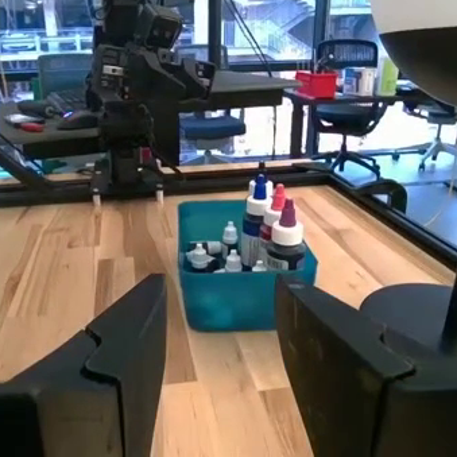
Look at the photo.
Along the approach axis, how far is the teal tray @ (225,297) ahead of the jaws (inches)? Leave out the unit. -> 9.4
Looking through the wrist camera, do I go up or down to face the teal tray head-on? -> down
